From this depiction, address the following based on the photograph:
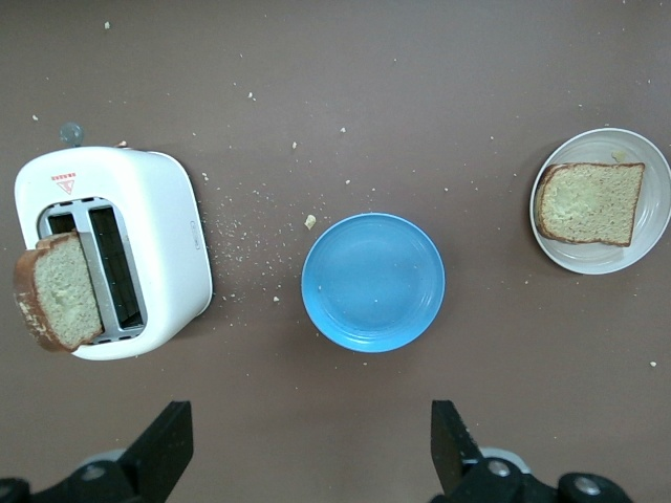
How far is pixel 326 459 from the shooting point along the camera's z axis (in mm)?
632

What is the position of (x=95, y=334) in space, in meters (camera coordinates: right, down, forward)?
(-0.250, 0.081, 0.415)

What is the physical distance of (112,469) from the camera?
0.105m

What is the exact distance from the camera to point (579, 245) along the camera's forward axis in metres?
0.568

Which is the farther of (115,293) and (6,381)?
(6,381)

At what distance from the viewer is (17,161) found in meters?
0.544

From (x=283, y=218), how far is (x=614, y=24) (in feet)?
1.670

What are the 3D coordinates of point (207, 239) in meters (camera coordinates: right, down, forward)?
(-0.185, -0.023, 0.568)

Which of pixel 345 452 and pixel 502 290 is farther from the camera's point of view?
pixel 345 452

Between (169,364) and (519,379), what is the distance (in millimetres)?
527

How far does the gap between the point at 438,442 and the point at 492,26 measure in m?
0.561

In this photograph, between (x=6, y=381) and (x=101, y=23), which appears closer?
(x=101, y=23)

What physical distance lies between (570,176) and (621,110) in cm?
11.9

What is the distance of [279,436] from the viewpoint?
24.54 inches

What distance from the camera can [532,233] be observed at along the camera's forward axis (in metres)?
0.576

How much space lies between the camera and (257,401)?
61.3 centimetres

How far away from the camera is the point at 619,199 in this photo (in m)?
0.546
